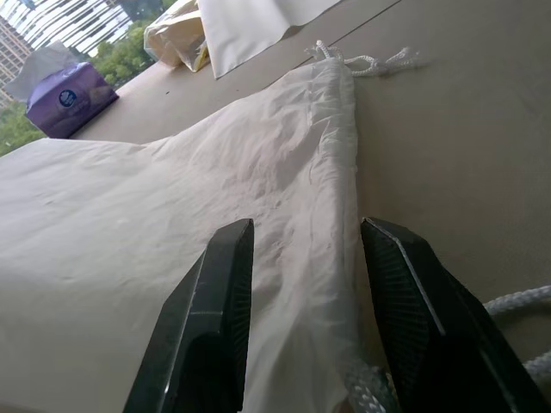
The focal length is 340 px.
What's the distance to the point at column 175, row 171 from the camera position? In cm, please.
Looks like 22.2 cm.
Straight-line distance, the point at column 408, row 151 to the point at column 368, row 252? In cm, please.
approx 5.9 cm
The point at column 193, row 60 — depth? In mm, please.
Somewhere near 444 mm.
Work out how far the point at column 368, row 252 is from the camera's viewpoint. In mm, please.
About 103 mm.
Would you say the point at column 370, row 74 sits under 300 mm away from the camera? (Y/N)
Y
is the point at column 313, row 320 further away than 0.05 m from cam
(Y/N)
Y
